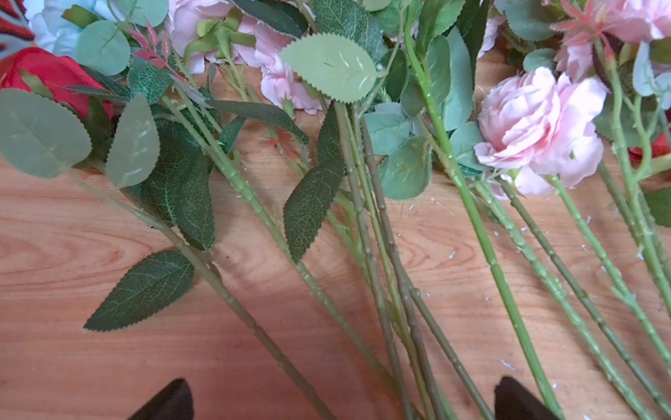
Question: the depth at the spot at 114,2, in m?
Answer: Around 0.200 m.

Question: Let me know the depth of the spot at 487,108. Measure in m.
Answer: Roughly 0.184 m.

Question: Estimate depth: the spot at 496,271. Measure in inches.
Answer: It's 5.7 in away.

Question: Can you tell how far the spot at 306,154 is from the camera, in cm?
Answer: The spot at 306,154 sits about 21.1 cm away.

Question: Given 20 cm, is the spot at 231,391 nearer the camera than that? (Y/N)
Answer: Y

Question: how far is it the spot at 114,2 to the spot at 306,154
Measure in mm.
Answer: 149 mm or so.

